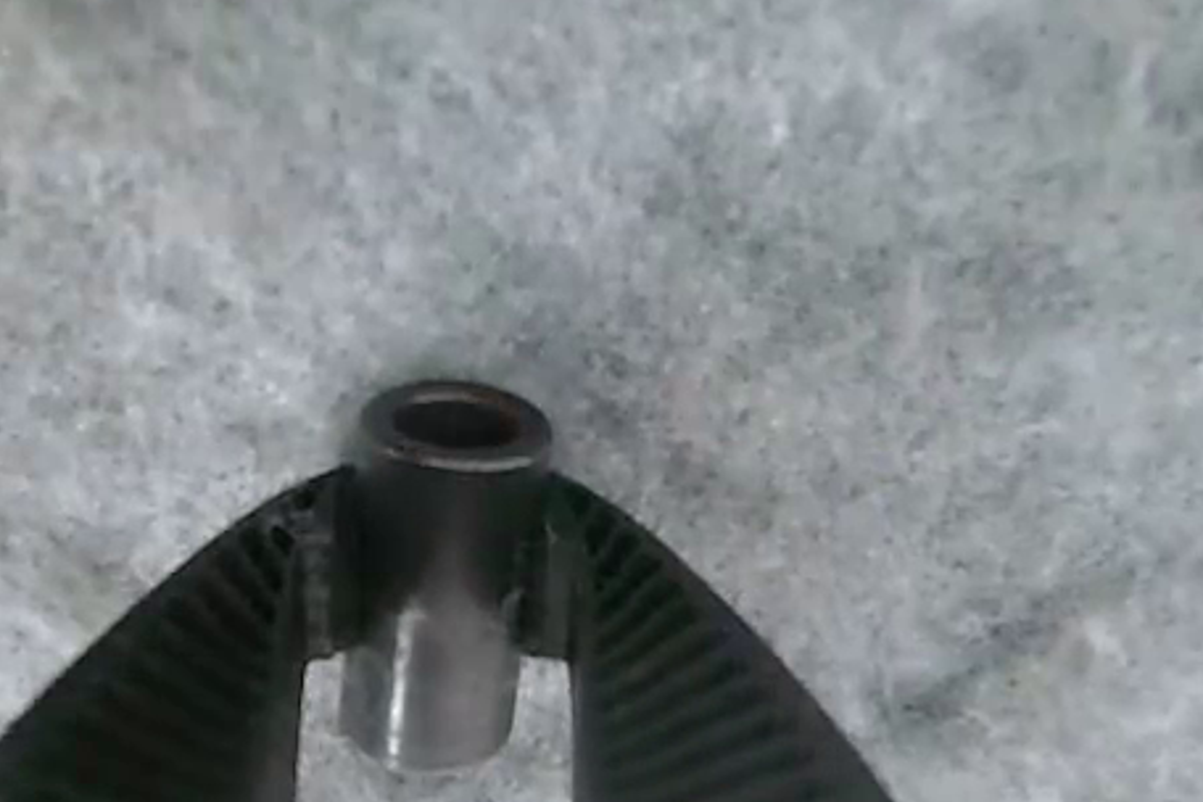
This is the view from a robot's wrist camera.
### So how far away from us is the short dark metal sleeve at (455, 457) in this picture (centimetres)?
Somewhere near 10.8 cm.

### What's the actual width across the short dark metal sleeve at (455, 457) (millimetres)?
My estimate is 16 mm.

